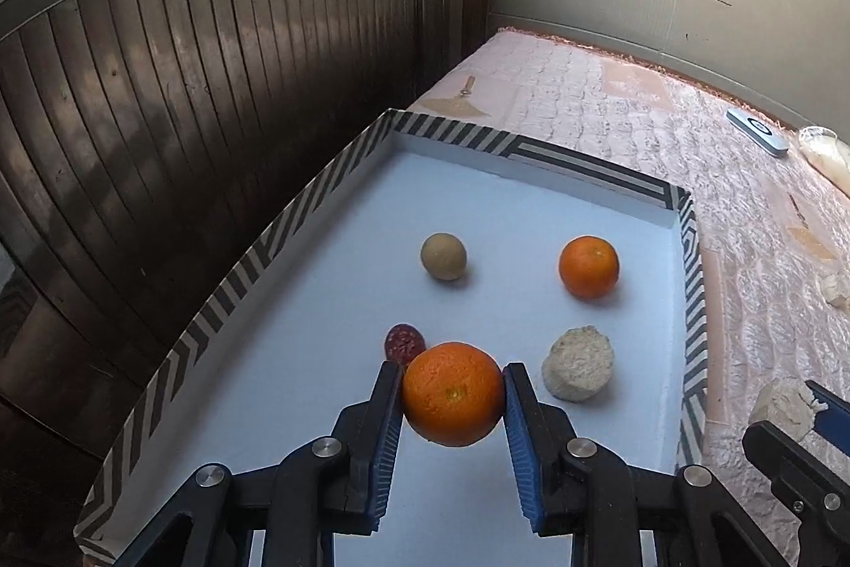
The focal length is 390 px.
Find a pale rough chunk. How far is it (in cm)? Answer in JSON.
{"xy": [578, 363], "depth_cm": 16.6}
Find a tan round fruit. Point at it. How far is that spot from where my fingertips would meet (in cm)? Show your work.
Where the fingertips would meet: at (449, 385), depth ≈ 13.1 cm
Tan round fruit: at (444, 256), depth ≈ 20.1 cm
Forward = object depth − fingertip depth = 20.1 − 13.1 = 7.0 cm
Right of the fingertips ≈ -0.3 cm
Down from the fingertips ≈ -4.8 cm
Straight-line distance = √(forward² + right² + down²) = √(7.0² + (-0.3)² + (-4.8)²) = 8.5 cm
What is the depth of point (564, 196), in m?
0.27
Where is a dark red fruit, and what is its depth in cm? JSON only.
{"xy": [404, 341], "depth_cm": 17.2}
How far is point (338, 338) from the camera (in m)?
0.19
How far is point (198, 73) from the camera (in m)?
0.22
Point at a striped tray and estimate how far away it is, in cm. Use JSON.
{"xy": [583, 163], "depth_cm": 24.5}
